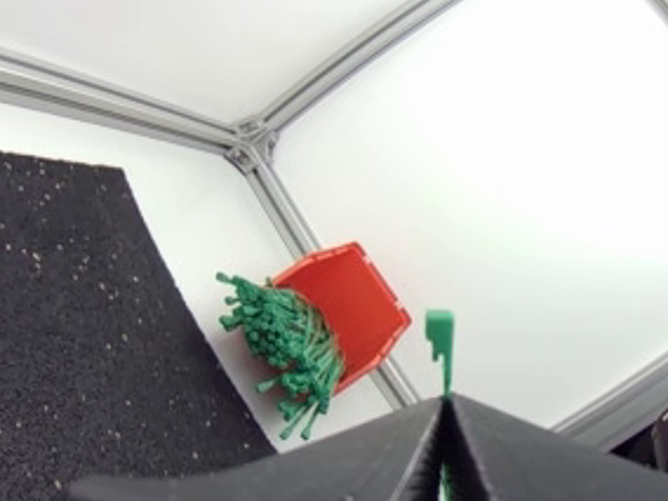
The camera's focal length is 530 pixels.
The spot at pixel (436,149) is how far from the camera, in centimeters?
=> 84.2 centimeters
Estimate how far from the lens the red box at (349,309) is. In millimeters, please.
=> 740 millimeters
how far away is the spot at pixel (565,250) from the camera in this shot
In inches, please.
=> 30.4 inches
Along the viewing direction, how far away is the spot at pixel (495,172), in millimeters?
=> 808 millimeters
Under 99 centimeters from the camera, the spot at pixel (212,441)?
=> Yes
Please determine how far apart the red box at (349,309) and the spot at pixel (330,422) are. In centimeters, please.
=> 16.5 centimeters
